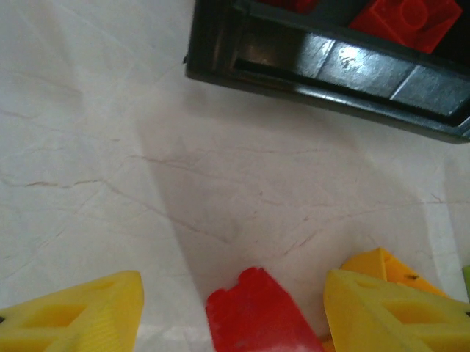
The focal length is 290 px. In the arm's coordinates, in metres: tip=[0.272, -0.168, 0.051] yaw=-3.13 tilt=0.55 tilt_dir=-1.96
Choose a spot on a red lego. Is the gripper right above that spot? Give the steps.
Red lego: at (253, 314)
Going straight down, the gripper lands at: (214, 260)
Offset right in the image ≈ 0.009 m
Offset up in the image ≈ -0.012 m
Image right, in the arm's axes = (cos(yaw), sin(yaw)) = (cos(-3.13), sin(-3.13)) = (-1.000, -0.012)
Image up, in the arm's axes = (-sin(yaw), cos(yaw)) = (0.012, -1.000)
Move = offset right × image right + offset up × image up = 0.009 × (-1.000, -0.012) + (-0.012) × (0.012, -1.000) = (-0.009, 0.012) m
Goal = tip + move = (0.272, -0.168) + (-0.009, 0.012) = (0.263, -0.156) m
Distance to move = √((-0.009)² + 0.012²) = 0.015 m
Lined up (within 0.02 m)? 0.015 < 0.02, so yes
